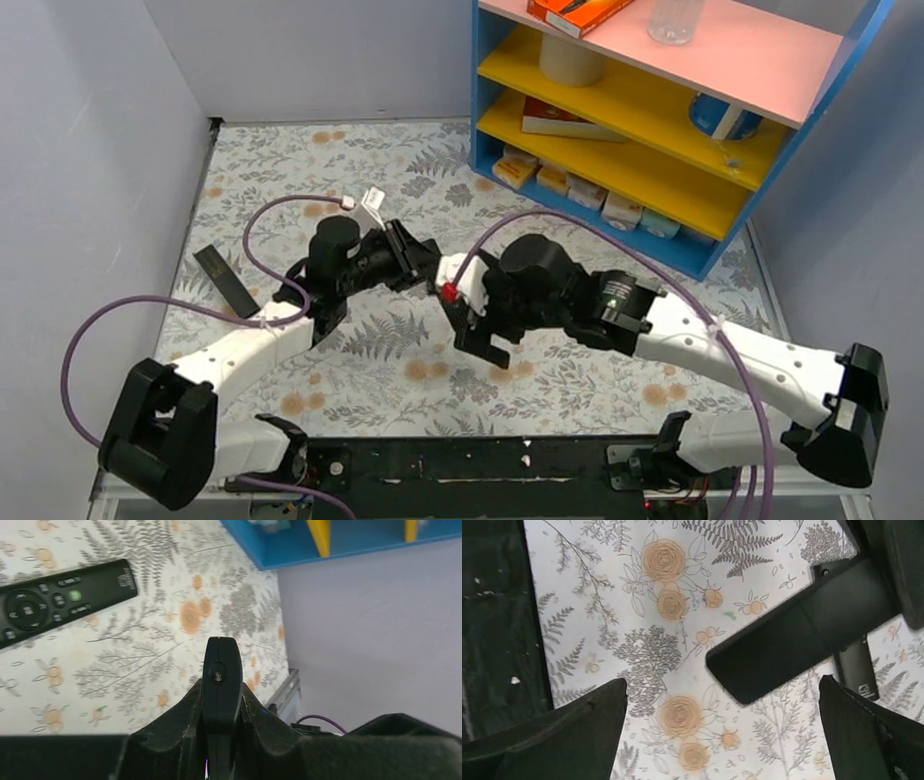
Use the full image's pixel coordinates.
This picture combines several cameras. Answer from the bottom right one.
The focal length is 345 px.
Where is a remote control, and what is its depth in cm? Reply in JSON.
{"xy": [796, 639], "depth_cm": 16.9}
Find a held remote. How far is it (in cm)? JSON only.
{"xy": [856, 676], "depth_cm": 34.9}
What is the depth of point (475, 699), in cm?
28.9
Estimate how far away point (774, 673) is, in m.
0.178
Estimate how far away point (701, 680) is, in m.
0.329
